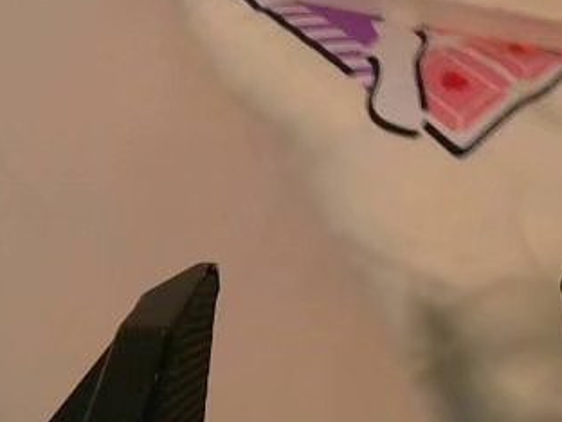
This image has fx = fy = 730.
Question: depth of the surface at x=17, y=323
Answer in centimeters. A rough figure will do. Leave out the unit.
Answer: 33

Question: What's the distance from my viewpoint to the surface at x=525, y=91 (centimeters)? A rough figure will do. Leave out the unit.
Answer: 22

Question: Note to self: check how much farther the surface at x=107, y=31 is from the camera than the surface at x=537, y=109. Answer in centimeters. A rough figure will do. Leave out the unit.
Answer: 15

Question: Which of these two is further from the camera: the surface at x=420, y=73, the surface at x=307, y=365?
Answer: surface at x=307, y=365

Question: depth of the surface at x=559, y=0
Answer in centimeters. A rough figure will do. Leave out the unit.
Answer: 22

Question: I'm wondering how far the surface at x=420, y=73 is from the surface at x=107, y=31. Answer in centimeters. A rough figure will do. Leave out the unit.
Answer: 19

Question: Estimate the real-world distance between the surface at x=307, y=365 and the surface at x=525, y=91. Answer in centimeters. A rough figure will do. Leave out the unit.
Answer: 14

